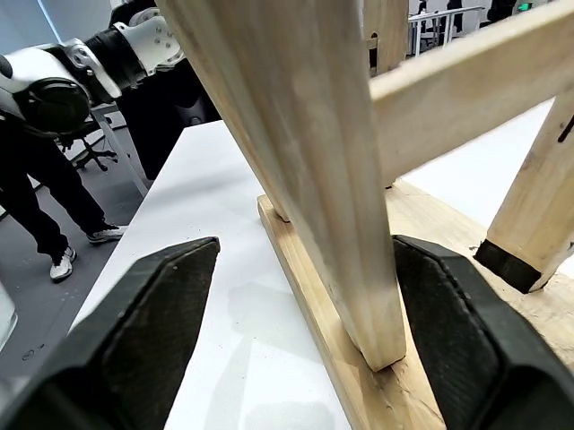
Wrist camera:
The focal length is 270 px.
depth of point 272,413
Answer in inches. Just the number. 5
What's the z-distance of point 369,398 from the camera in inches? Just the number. 4
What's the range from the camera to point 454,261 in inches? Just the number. 3
